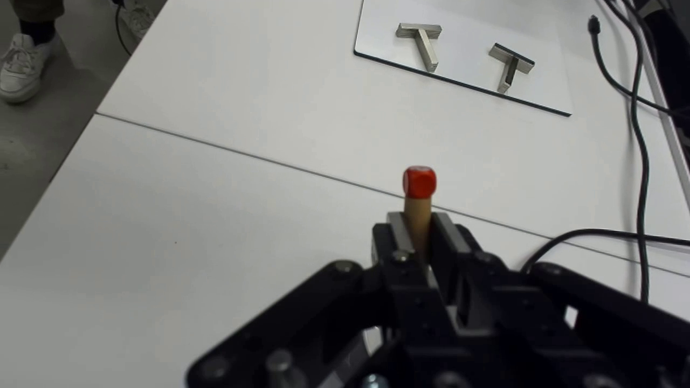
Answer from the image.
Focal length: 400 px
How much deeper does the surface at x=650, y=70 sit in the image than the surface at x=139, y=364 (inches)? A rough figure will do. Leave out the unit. 12
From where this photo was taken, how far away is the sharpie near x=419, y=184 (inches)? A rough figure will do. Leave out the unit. 6
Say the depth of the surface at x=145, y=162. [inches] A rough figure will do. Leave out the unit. 14
